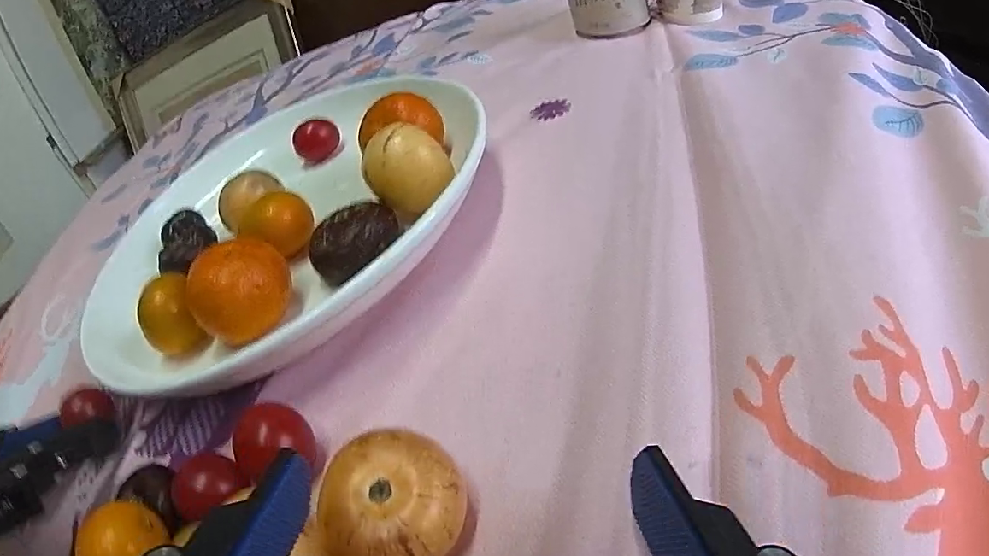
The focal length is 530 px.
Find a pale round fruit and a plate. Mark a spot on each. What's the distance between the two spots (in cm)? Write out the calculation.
Pale round fruit: pixel (405, 165), depth ~ 21.5 cm
Plate: pixel (115, 349), depth ~ 23.6 cm
Difference in the image plane ~ 18.3 cm
Depth difference = 23.6 - 21.5 = 2.1 cm
Straight-line distance = sqrt(difference in the image plane**2 + depth difference**2) = sqrt(18.3**2 + 2.1**2) = 18.4 cm
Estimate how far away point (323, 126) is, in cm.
31.8
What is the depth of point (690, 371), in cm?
15.2
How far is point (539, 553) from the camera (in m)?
0.131
